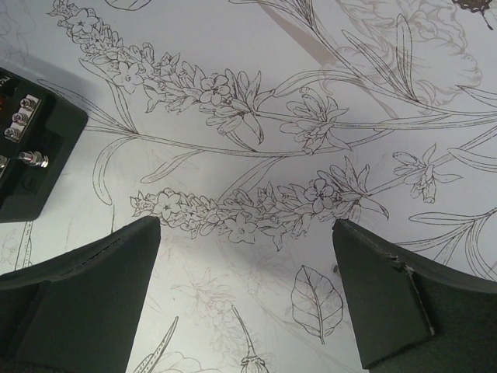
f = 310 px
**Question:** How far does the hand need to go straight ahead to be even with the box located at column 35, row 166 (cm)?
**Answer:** approximately 5.1 cm

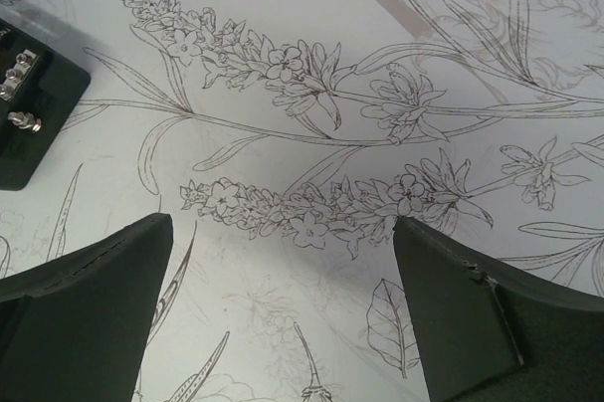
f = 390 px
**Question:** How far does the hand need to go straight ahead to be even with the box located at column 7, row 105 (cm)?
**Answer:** approximately 8.1 cm

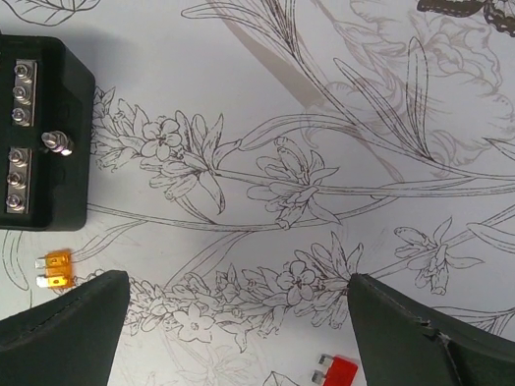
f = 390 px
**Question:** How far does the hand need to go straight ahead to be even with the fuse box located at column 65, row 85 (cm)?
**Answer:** approximately 7.6 cm

